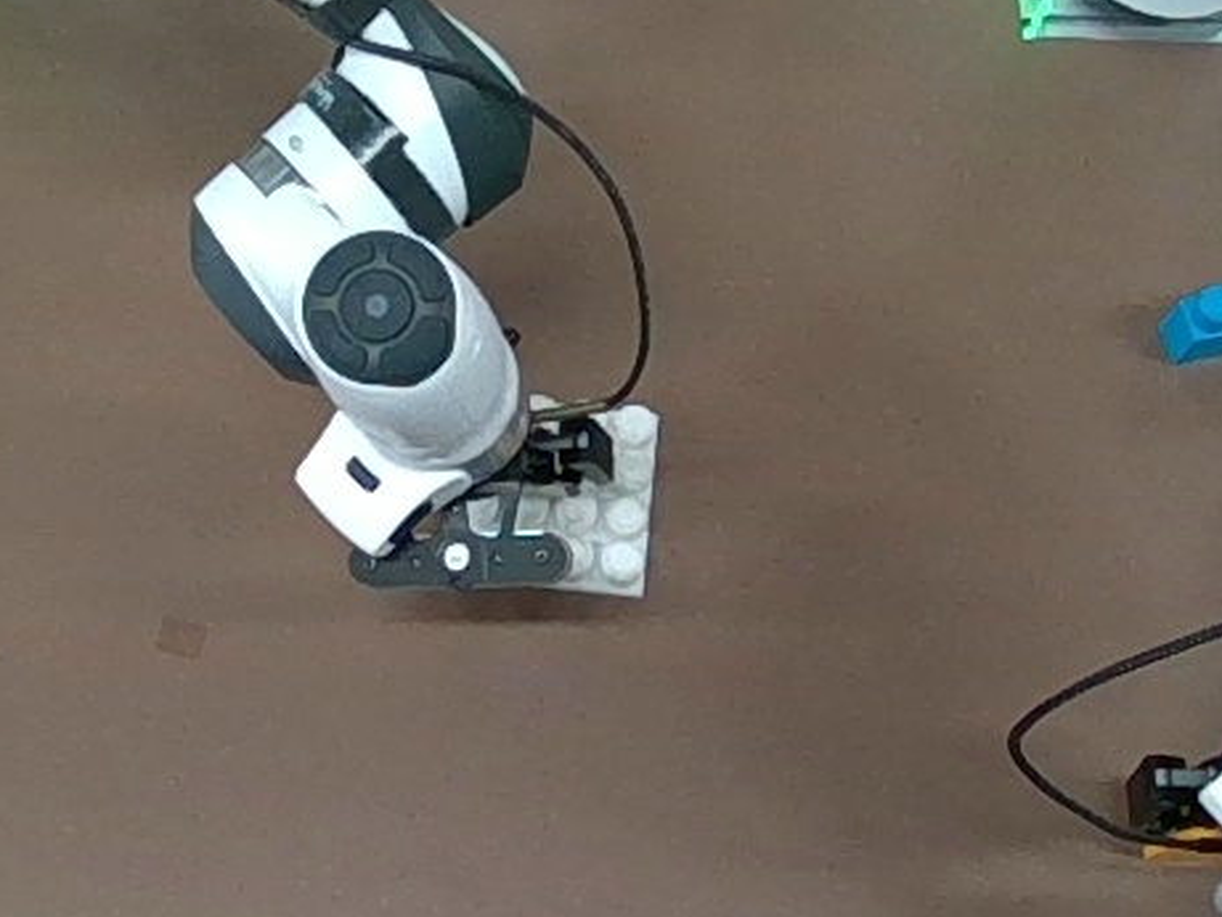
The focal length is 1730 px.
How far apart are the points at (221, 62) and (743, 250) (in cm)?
40.0
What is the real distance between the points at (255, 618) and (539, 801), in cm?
21.7
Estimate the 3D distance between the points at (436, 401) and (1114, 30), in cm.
75.2
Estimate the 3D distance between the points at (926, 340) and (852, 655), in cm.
23.5
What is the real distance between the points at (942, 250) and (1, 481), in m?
0.663
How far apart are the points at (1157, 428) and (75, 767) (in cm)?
74.4
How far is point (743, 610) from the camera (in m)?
1.117
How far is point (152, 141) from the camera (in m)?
1.229
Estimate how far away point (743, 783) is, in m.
1.082
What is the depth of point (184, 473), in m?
1.147
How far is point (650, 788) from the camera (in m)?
1.079
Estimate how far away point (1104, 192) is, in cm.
121.0
